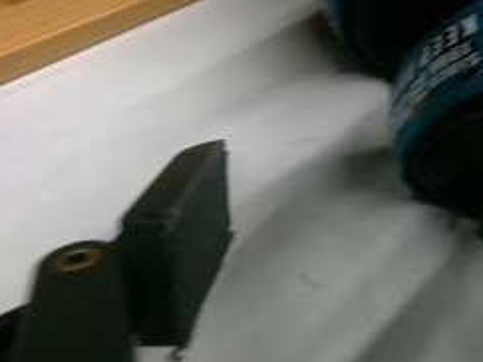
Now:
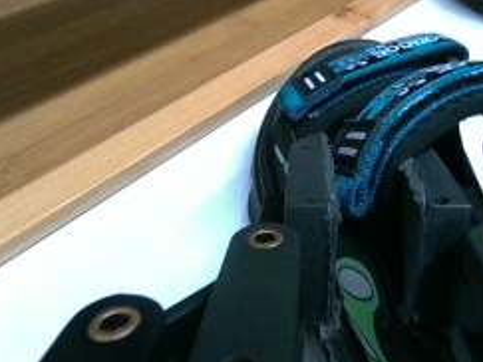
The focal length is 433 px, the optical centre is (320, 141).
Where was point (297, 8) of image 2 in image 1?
out of view
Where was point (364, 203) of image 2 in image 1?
moved
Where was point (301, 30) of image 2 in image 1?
out of view
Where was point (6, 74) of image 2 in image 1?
out of view
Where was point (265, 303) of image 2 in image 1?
on the gripper
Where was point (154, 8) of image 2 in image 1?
out of view
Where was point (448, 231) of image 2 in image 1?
on the gripper
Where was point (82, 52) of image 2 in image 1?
out of view
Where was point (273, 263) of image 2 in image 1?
on the gripper
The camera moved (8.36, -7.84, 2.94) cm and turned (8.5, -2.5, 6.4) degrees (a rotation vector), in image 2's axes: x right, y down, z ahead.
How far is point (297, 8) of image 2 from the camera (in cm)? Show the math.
In image 1: out of view, so can't triangulate
Estimated depth ≈ 27.4 cm
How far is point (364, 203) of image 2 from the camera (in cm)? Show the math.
In image 1: it moved, so can't triangulate
Estimated depth ≈ 8.4 cm
